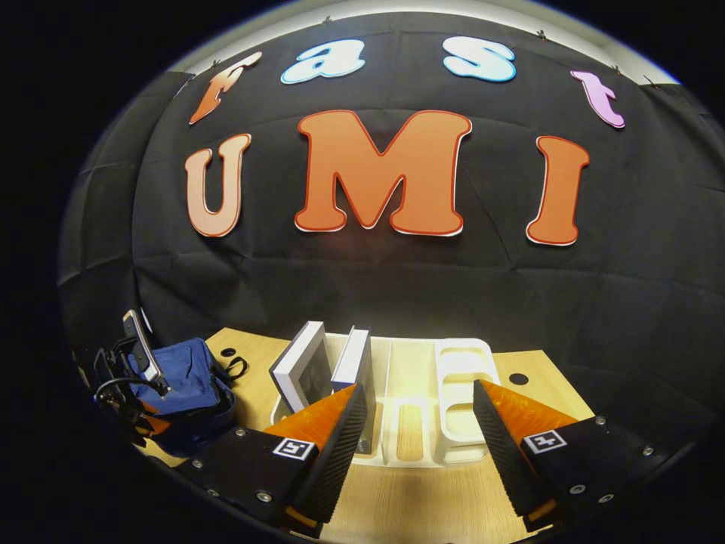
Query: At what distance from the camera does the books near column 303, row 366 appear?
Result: 30.3 centimeters
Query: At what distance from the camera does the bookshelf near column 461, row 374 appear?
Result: 32.3 centimeters
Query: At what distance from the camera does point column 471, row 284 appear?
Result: 48.1 centimeters
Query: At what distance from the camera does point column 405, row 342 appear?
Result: 41.7 centimeters
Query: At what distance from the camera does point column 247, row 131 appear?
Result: 44.4 centimeters
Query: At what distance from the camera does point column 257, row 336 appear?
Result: 74.1 centimeters
